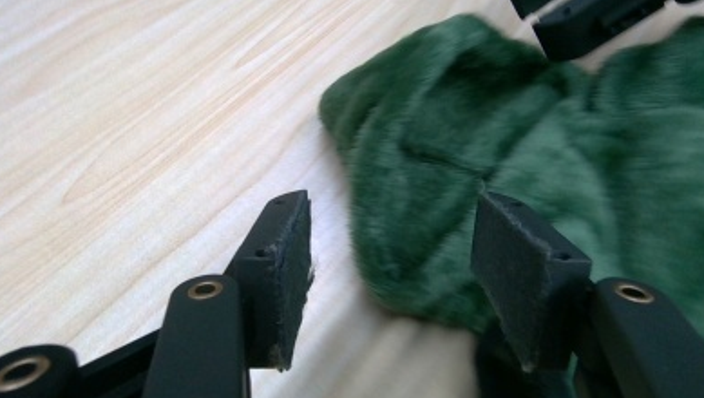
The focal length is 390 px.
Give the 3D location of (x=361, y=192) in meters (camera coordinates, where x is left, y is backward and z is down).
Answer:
(-0.003, -0.115, -0.002)

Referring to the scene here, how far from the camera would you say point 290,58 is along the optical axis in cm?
21.0

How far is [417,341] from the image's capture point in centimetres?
14.0

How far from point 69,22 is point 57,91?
5.4cm

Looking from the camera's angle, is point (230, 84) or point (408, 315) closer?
point (408, 315)

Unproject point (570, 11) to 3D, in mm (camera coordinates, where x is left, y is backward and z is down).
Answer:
(-79, -140, -68)

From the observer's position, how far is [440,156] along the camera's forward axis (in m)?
0.14

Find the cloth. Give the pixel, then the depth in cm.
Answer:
[552, 161], 13.1 cm

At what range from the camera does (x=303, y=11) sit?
9.08 inches

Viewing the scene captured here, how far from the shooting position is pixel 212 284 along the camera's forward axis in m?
0.07

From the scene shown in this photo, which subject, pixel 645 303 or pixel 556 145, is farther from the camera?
pixel 556 145

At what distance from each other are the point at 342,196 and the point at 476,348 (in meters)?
0.08

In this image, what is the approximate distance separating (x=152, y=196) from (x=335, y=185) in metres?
0.08

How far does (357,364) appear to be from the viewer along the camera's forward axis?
0.14 m

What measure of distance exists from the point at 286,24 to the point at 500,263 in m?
0.19

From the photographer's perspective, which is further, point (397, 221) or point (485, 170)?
point (485, 170)

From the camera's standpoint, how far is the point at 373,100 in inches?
4.80

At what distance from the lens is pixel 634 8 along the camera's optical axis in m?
0.14
